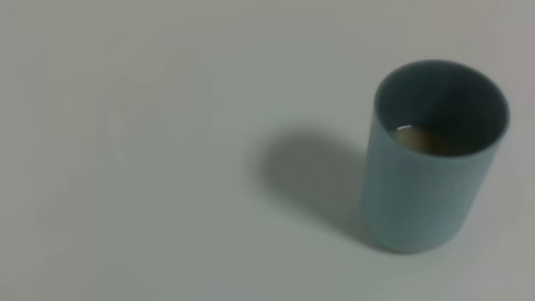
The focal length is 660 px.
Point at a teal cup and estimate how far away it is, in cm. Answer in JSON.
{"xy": [422, 183], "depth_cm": 33.6}
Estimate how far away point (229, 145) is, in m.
0.447
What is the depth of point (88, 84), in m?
0.485
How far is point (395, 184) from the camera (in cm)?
34.5
